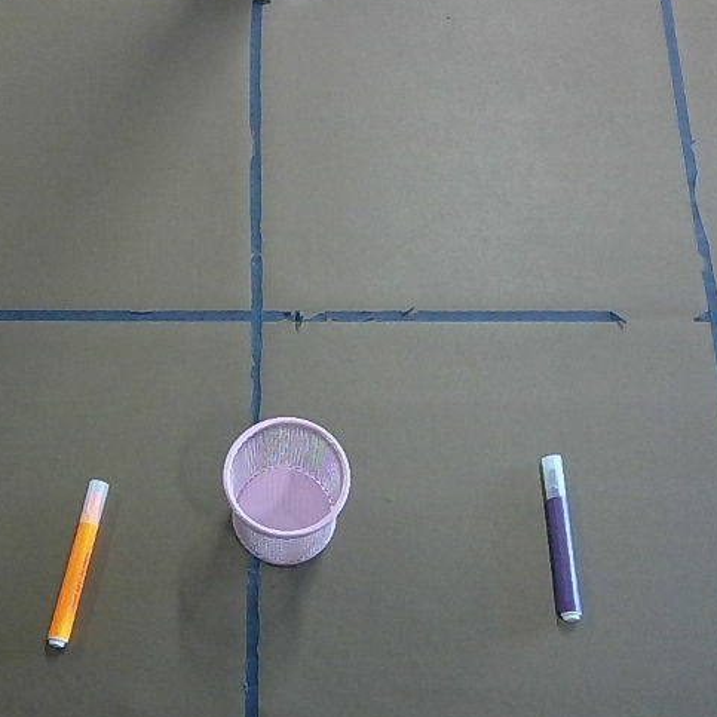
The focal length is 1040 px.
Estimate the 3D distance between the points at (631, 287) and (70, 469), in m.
0.511
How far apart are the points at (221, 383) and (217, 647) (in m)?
0.223
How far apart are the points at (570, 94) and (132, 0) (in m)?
0.435
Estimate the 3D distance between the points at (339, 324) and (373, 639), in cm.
27.4
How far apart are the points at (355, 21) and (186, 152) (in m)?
0.224
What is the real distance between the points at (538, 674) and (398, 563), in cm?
13.5
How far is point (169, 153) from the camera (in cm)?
95.3
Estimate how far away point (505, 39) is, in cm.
100.8
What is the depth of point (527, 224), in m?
0.936
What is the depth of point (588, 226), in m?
0.935
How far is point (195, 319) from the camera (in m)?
0.896
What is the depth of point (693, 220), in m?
0.938
